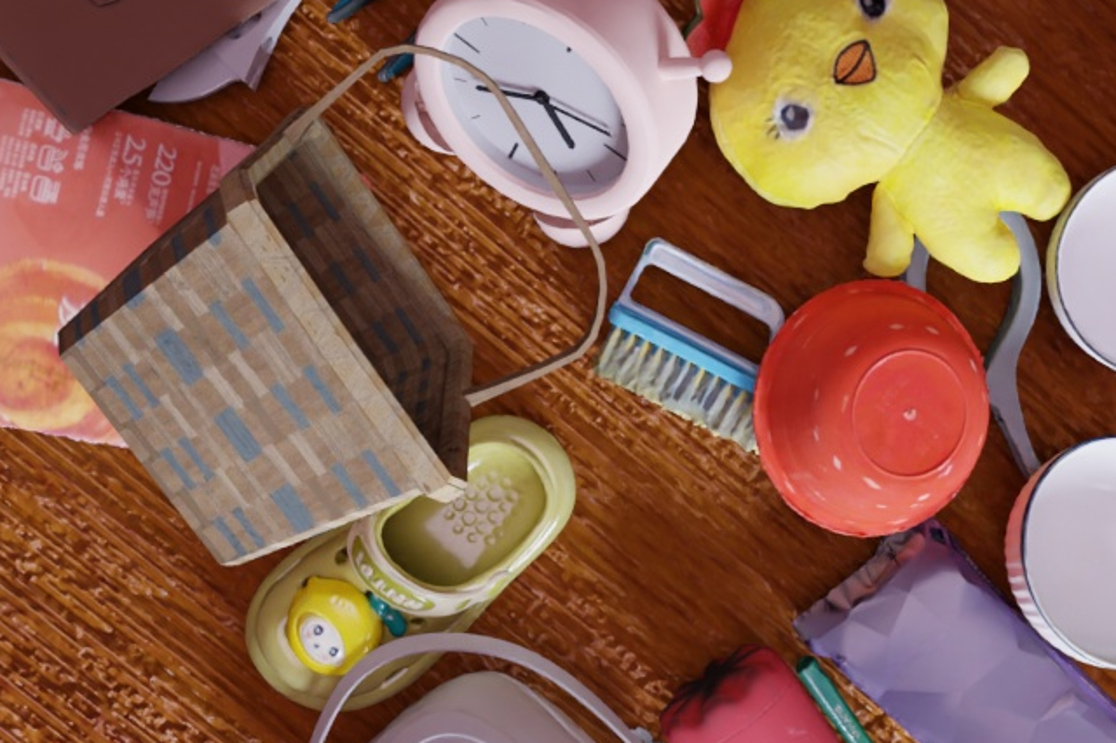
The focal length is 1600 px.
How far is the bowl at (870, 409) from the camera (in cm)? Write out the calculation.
Opposite edges: (870, 280), (870, 538)
True size parallel to the image plane ≈ 12.7 cm
Size in pixels = 538 − 280 = 258 px
Depth = focal length × true size ÷ size in pixels = 1600 × 12.7 ÷ 258 = 78.8 cm
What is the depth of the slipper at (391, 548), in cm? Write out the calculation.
Opposite edges: (262, 675), (568, 456)
True size parallel to the image plane ≈ 18.9 cm
Size in pixels = √((568 − 262)² + (675 − 456)²) = 376 px
Depth = focal length × true size ÷ size in pixels = 1600 × 18.9 ÷ 376 = 80.4 cm
